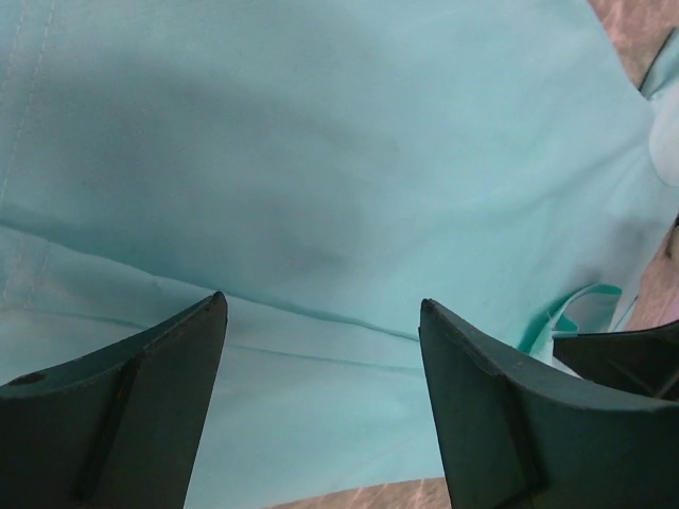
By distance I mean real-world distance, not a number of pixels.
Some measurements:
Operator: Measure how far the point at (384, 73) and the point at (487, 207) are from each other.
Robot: 5 in.
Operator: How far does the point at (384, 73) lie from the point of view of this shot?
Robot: 7 in.
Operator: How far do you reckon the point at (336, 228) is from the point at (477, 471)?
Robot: 5 in.
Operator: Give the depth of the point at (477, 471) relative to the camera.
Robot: 3 in.
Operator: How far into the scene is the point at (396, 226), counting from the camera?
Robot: 9 in.
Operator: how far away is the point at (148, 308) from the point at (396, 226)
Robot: 5 in.
